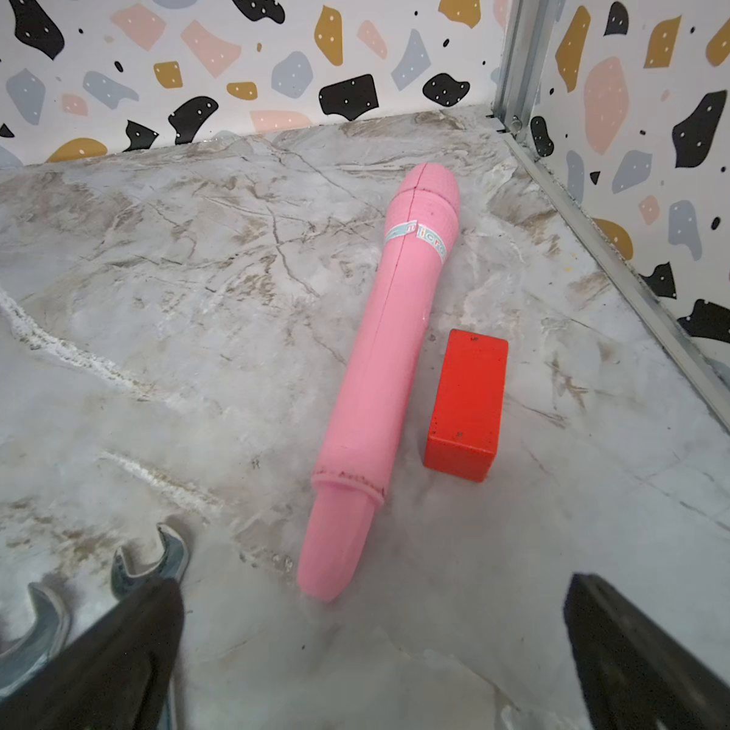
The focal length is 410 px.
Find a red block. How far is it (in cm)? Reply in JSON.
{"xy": [466, 405], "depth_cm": 17.6}
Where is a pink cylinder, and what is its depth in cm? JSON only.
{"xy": [387, 380], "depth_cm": 17.9}
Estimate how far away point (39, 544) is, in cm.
17.5
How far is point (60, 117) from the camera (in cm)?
36.1
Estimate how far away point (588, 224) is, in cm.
36.5
